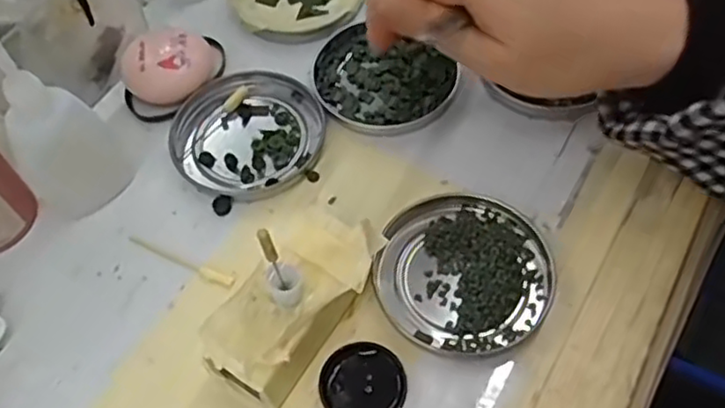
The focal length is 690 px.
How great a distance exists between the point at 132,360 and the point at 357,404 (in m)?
0.10

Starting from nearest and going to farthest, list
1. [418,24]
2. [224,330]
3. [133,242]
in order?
1. [224,330]
2. [418,24]
3. [133,242]

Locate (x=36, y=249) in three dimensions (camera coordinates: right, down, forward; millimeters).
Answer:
(-158, 22, 332)

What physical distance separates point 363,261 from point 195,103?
0.489 ft

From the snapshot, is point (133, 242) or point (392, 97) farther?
point (392, 97)

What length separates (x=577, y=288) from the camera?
1.017 feet

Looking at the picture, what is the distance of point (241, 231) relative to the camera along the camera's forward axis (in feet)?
1.09

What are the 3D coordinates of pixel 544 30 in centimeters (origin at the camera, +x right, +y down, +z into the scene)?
(7.3, -7.0, 27.5)

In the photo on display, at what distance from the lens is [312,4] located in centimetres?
41.4

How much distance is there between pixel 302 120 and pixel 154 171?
0.265 feet

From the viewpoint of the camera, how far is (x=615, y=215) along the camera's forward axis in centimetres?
32.5

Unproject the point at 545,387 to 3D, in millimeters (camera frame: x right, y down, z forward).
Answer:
(76, 77, 287)

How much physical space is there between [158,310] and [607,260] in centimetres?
20.7

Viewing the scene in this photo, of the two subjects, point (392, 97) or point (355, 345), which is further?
point (392, 97)

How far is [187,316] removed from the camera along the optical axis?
0.31 m

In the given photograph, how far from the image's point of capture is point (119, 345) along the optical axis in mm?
307

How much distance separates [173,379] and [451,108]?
18.9 centimetres

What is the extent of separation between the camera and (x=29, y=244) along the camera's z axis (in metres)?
0.33

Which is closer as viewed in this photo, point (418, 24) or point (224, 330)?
point (224, 330)

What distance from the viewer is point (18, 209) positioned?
12.99 inches

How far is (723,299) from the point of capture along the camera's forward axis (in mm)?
1082

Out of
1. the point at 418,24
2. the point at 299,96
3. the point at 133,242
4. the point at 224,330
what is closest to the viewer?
the point at 224,330

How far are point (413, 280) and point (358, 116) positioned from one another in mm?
101
